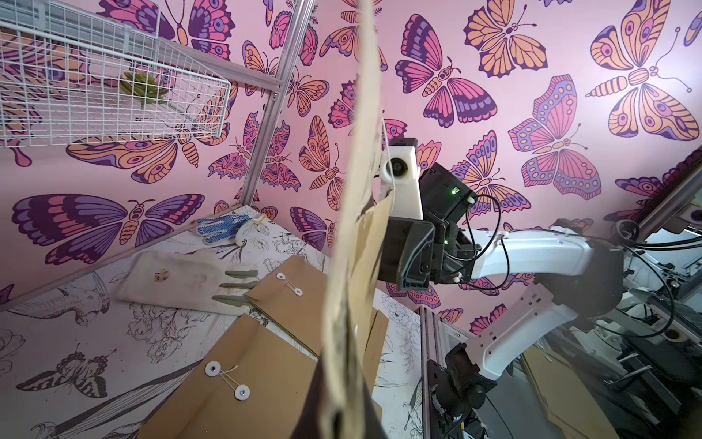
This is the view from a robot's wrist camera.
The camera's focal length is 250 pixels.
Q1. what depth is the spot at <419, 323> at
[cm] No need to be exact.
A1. Estimated at 79 centimetres.

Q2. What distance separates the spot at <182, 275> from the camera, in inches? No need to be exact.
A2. About 22 inches from the camera.

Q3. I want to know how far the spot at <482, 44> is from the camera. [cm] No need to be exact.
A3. The spot at <482, 44> sits about 62 centimetres away.

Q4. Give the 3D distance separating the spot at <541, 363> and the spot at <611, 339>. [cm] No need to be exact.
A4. Straight line: 50 centimetres.

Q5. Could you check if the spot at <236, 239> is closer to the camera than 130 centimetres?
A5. Yes.

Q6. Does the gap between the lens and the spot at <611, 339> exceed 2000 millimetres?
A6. No.

